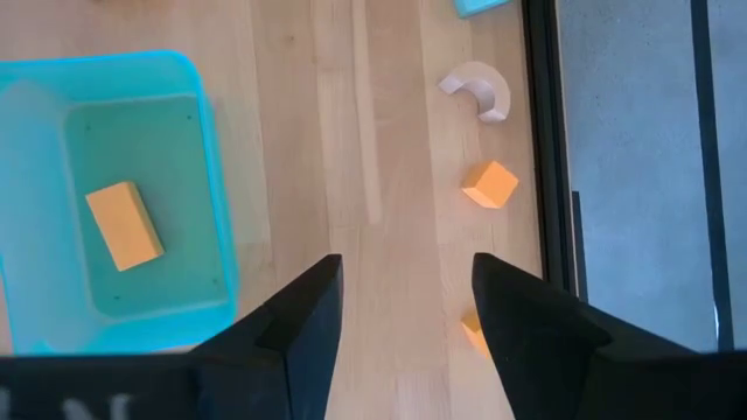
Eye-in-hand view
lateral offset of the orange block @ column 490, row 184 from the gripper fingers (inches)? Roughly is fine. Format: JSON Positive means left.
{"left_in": -3}
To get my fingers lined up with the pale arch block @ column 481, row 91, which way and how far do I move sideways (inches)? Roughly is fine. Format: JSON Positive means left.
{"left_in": -3}
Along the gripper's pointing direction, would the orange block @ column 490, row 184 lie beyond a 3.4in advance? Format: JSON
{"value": true}
